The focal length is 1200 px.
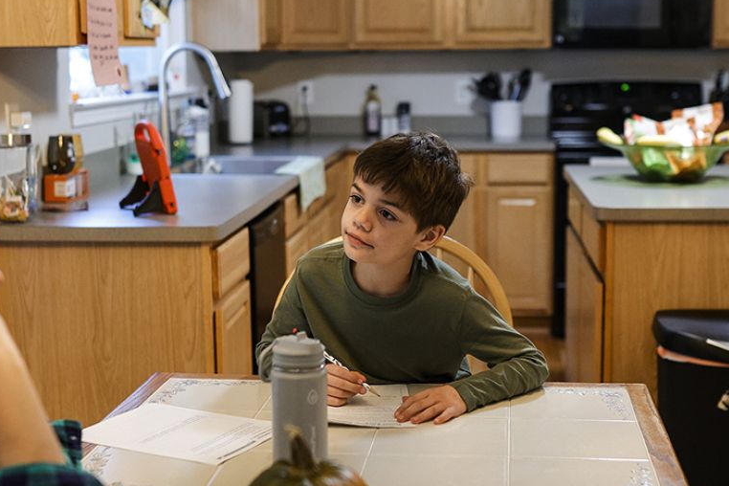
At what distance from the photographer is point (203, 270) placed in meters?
2.84

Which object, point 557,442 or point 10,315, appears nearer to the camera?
point 557,442

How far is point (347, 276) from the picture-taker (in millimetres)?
1985

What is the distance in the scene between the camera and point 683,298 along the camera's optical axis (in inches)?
121

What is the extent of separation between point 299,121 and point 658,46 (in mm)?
1836

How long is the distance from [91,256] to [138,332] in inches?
8.3

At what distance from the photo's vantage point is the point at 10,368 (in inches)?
42.0

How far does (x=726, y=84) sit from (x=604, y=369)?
316cm

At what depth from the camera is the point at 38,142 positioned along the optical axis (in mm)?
3448

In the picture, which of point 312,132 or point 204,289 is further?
point 312,132

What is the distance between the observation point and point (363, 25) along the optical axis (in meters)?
5.76

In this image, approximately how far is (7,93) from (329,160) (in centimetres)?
211

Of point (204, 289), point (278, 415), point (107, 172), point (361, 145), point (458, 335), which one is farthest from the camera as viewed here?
point (361, 145)

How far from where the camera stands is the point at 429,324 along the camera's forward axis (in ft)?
6.35

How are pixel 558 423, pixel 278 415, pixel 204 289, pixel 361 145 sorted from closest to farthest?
pixel 278 415 < pixel 558 423 < pixel 204 289 < pixel 361 145

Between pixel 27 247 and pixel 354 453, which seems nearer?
pixel 354 453

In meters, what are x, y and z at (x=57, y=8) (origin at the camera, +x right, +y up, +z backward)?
(-0.73, 0.56, -2.89)

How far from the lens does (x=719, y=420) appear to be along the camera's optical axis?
283cm

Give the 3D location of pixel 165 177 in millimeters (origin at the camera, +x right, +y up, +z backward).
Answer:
(-502, 165, -3052)

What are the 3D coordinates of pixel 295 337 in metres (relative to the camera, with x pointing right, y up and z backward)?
(-0.08, -0.11, -1.37)

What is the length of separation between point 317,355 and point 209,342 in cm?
156

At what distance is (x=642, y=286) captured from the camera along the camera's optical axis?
10.1ft

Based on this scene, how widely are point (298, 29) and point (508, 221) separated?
1354 mm
